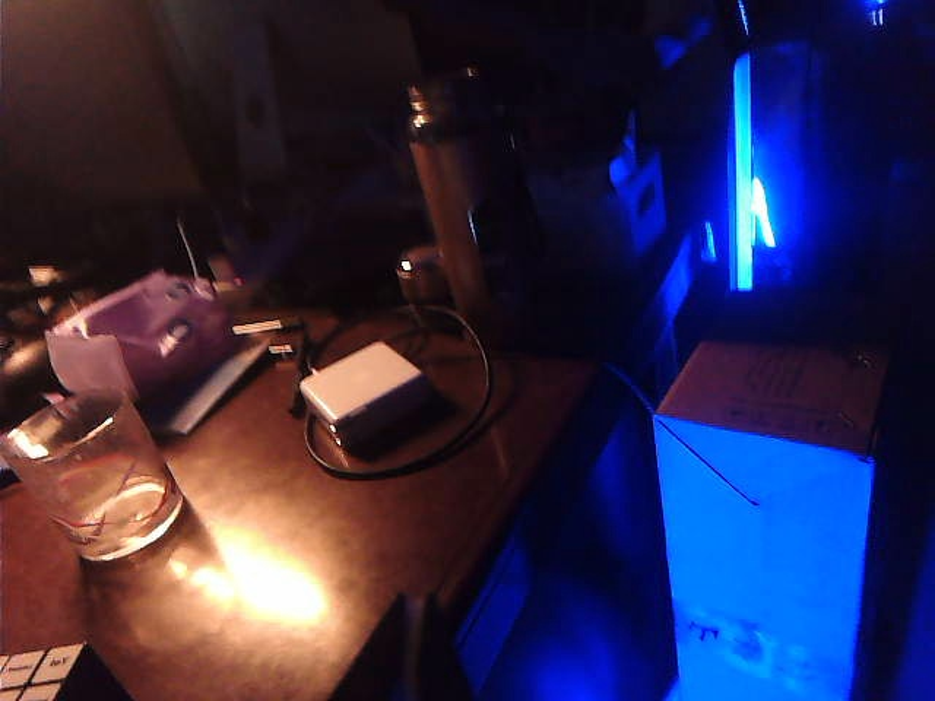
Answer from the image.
### For someone behind the camera facing the same way, is the cup on their left-hand side?
Yes.

### If this photo were rotated 180 degrees, would the cup end up right of centre?
Yes.

